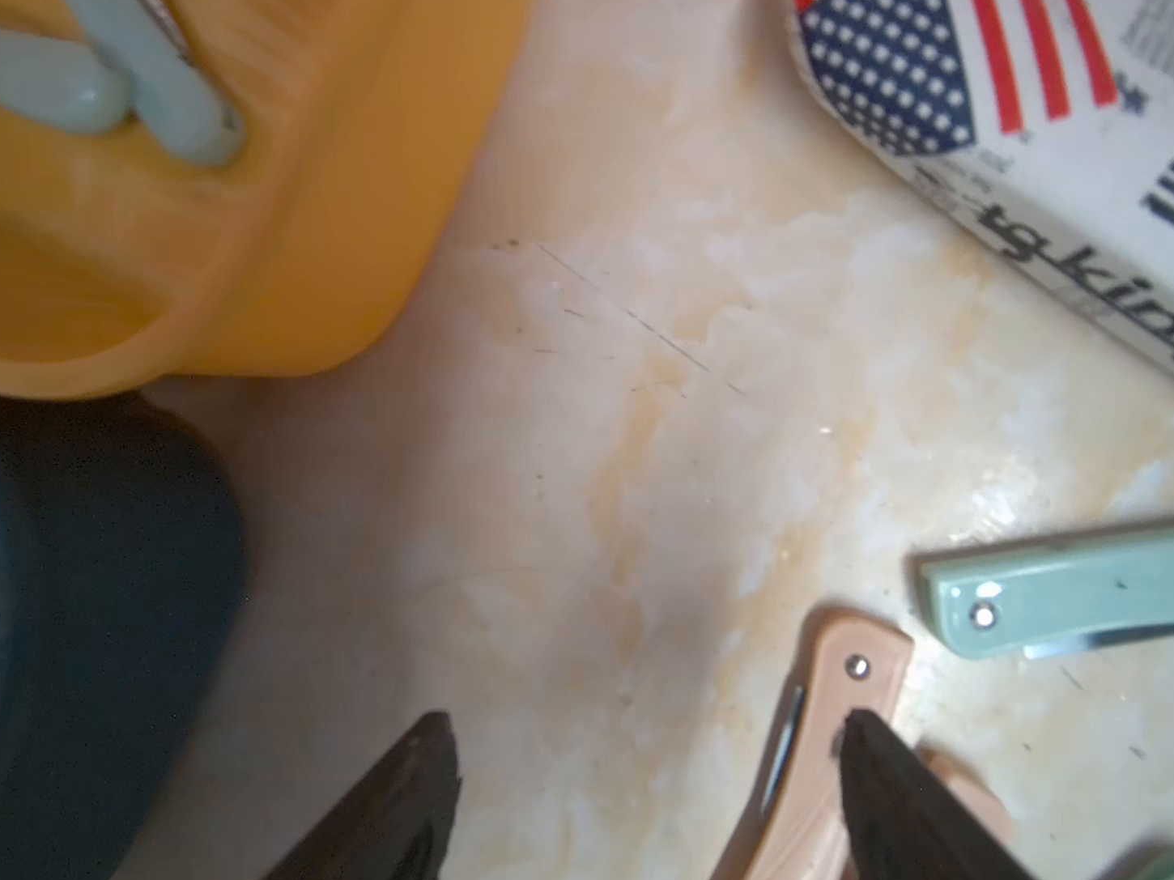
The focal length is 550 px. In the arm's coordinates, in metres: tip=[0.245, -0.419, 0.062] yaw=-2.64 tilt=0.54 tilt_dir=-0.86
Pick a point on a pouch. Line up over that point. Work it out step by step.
Pouch: at (1119, 161)
Where the gripper would land: (666, 644)
Error right in the image ≈ 0.091 m
Error up in the image ≈ 0.099 m
Image right, in the arm's axes = (cos(yaw), sin(yaw)) = (cos(-2.64), sin(-2.64)) = (-0.877, -0.481)
Image up, in the arm's axes = (-sin(yaw), cos(yaw)) = (0.481, -0.877)
Move = error right × image right + error up × image up = 0.091 × (-0.877, -0.481) + 0.099 × (0.481, -0.877) = (-0.032, -0.131) m
Target = tip + move = (0.245, -0.419) + (-0.032, -0.131) = (0.213, -0.550) m
Length of the move = √((-0.032)² + (-0.131)²) = 0.135 m
Lined up already (within 0.02 m)? 0.135 ≥ 0.02, so no
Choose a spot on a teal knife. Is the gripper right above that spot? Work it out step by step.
Teal knife: at (1154, 584)
Where the gripper would land: (666, 644)
Error right in the image ≈ 0.113 m
Error up in the image ≈ 0.019 m
Image right, in the arm's axes = (cos(yaw), sin(yaw)) = (cos(-2.64), sin(-2.64)) = (-0.877, -0.481)
Image up, in the arm's axes = (-sin(yaw), cos(yaw)) = (0.481, -0.877)
Move = error right × image right + error up × image up = 0.113 × (-0.877, -0.481) + 0.019 × (0.481, -0.877) = (-0.090, -0.071) m
Target = tip + move = (0.245, -0.419) + (-0.090, -0.071) = (0.155, -0.490) m
Length of the move = √((-0.090)² + (-0.071)²) = 0.115 m
Lined up (within 0.02 m)? 0.115 ≥ 0.02, so no
